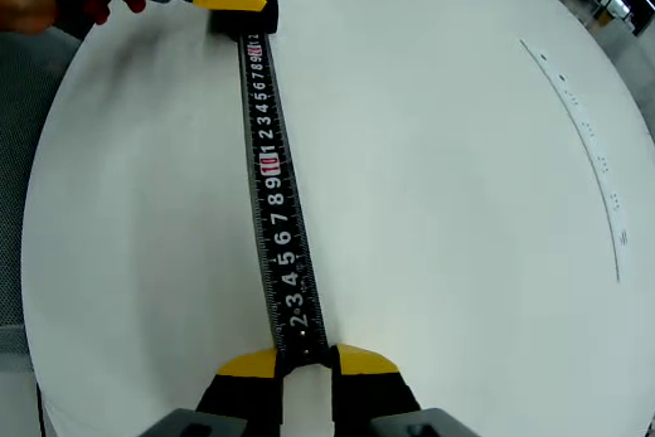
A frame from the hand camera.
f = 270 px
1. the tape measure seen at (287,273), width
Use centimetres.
2.2
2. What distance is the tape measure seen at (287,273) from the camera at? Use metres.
0.117
